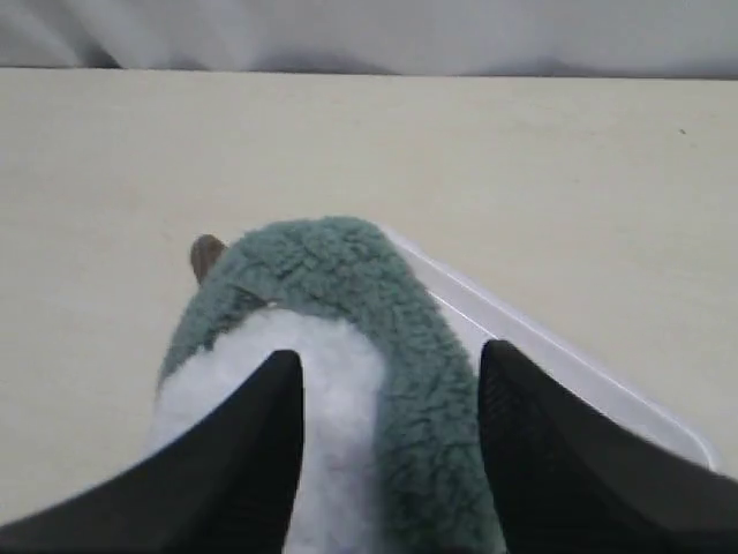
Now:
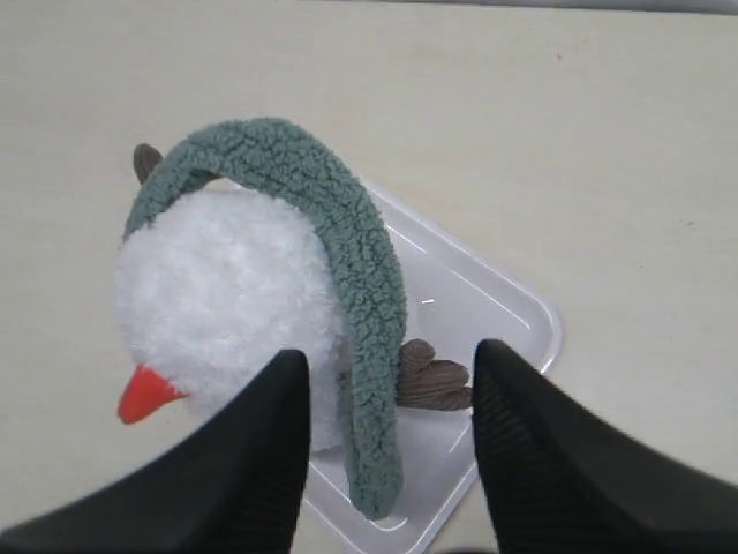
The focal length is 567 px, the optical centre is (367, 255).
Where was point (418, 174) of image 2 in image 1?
[517, 267]
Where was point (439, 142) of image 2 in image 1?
[542, 229]
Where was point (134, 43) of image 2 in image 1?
[194, 121]
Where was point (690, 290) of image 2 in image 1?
out of view
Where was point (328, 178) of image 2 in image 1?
moved
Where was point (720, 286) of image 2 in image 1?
out of view
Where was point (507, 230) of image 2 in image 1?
[638, 339]
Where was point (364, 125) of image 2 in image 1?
[450, 209]
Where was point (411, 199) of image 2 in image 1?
[510, 296]
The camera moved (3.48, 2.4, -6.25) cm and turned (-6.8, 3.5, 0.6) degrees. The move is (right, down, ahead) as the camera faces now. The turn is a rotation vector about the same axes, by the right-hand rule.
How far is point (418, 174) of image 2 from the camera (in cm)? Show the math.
In image 1: (517, 267)
Lens distortion: small
Corrected for the turn = (517, 267) rotated by (6.8, -3.5, -0.6) degrees = (481, 198)
Shift in x = 481 - 418 = 63 px
Pixels from centre = 481 - 367 = 114 px
Depth = (focal length * move right - pixels from centre * move ahead) / shift = (567 * 3.48 - 114 * (-6.25)) / 63 = (1973.16 - (-712.5)) / 63 = 2685.66 / 63 = 42.6 cm
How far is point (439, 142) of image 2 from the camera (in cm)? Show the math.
In image 1: (542, 229)
Lens distortion: small
Corrected for the turn = (542, 229) rotated by (6.8, -3.5, -0.6) degrees = (506, 160)
Shift in x = 506 - 439 = 67 px
Pixels from centre = 506 - 367 = 139 px
Depth = (focal length * move right - pixels from centre * move ahead) / shift = (567 * 3.48 - 139 * (-6.25)) / 67 = (1973.16 - (-868.75)) / 67 = 2841.91 / 67 = 42.4 cm
